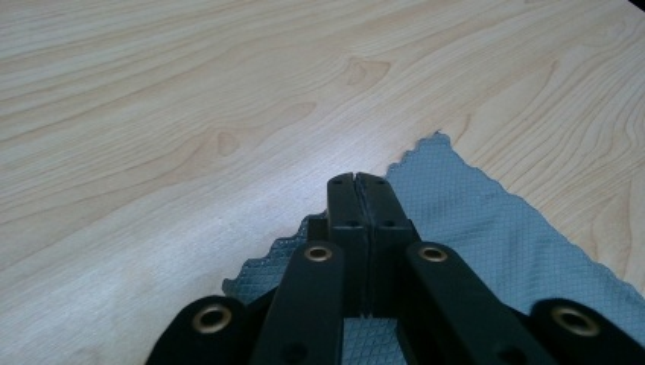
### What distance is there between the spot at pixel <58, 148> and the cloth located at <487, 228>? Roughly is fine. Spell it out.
twenty-two centimetres

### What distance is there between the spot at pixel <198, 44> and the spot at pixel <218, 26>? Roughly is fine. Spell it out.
two centimetres

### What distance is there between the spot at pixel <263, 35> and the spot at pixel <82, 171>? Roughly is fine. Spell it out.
fourteen centimetres

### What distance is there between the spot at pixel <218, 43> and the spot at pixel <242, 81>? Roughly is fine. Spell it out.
four centimetres

